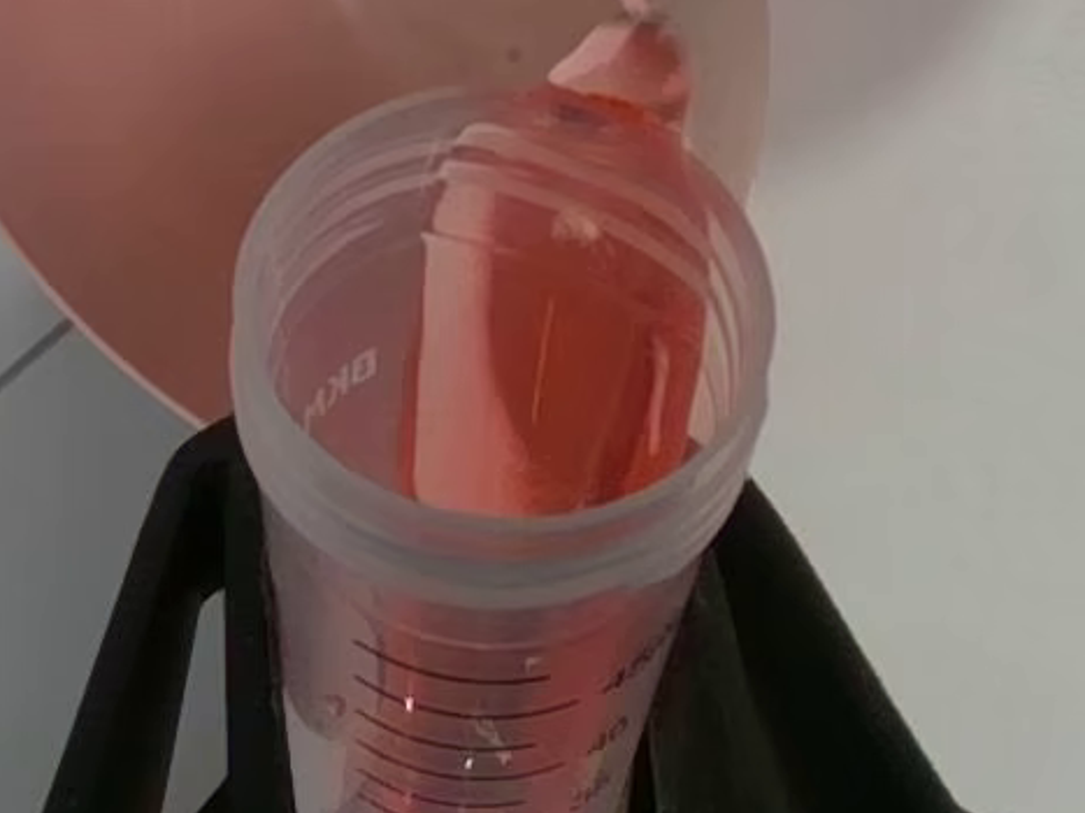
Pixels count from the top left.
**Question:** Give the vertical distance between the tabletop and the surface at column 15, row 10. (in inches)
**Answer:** 2 inches

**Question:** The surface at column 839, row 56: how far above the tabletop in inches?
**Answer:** 0 inches

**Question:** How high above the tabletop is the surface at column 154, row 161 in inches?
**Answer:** 2 inches

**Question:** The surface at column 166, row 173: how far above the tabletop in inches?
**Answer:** 2 inches

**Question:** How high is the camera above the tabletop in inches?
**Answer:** 8 inches

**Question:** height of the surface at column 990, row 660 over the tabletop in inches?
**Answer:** 0 inches

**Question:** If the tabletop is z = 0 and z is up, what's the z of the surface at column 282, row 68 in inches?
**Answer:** 1 inch

